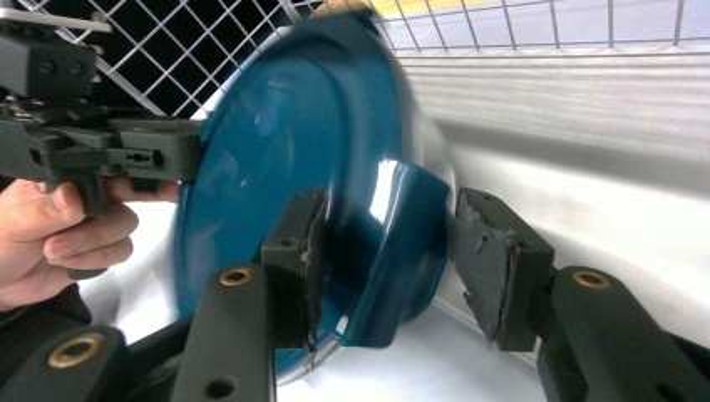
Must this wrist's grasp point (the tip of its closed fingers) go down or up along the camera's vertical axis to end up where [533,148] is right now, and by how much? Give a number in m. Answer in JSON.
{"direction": "up", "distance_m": 0.031}

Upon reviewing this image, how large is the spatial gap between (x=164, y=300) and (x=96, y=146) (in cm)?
14.4

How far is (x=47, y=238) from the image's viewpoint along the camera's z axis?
0.709 feet

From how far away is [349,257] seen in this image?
0.307 feet

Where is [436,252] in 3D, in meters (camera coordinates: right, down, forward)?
(0.023, 0.014, 0.101)

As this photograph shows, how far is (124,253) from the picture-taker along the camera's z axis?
0.25 m

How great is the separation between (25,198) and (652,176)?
310 mm

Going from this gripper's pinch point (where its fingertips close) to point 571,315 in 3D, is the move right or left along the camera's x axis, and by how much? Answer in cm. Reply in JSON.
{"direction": "right", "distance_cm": 2.7}

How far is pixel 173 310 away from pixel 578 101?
288mm

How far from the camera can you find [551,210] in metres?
0.15

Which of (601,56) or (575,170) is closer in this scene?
(575,170)

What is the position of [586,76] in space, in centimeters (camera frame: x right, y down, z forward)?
(11.6, -6.2, 18.0)

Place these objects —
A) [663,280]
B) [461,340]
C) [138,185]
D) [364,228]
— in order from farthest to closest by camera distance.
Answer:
[138,185], [461,340], [663,280], [364,228]

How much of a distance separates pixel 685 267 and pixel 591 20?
0.15 meters

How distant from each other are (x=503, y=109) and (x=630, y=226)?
89mm

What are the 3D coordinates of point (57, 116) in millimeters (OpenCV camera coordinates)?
(-166, -47, 203)

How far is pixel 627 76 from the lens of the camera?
0.17m

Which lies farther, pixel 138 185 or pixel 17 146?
pixel 138 185

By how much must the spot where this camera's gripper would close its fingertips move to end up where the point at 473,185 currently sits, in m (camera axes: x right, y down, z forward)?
(0.049, -0.014, 0.064)

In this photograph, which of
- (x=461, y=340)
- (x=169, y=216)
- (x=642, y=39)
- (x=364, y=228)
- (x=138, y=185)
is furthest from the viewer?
(x=169, y=216)

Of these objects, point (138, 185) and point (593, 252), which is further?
point (138, 185)

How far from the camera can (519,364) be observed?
13.5cm

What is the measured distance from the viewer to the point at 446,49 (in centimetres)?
25.6

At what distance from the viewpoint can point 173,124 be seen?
21.8 cm

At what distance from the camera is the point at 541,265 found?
6.8 centimetres

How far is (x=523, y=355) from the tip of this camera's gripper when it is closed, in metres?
0.08

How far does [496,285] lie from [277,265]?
0.04m
